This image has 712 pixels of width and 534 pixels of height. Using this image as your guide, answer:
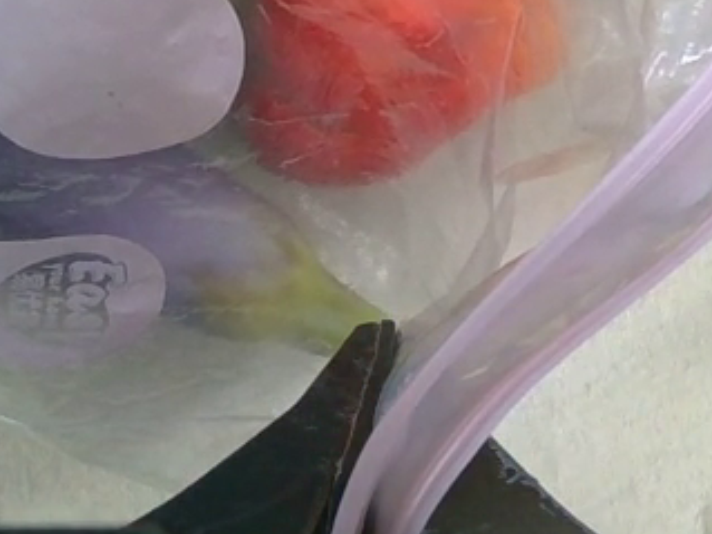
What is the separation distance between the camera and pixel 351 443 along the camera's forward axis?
9.8 centimetres

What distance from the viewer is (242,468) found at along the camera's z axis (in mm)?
92

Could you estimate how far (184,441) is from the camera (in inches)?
8.33

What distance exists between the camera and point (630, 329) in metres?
0.25

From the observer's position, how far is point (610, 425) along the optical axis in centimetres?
25.1

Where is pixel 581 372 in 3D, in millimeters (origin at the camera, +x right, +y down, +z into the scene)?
(59, 27, 248)

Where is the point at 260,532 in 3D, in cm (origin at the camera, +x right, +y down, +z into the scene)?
(-0.7, 2.0, 7.6)

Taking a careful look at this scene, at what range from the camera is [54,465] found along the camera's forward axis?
20.9cm

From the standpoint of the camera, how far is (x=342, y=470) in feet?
0.30

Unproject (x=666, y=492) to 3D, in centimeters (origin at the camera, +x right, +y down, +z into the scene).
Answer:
(8.4, 6.1, 25.9)

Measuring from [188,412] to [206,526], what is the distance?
0.435 ft

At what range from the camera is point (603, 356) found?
0.818ft

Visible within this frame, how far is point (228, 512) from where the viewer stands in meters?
0.08
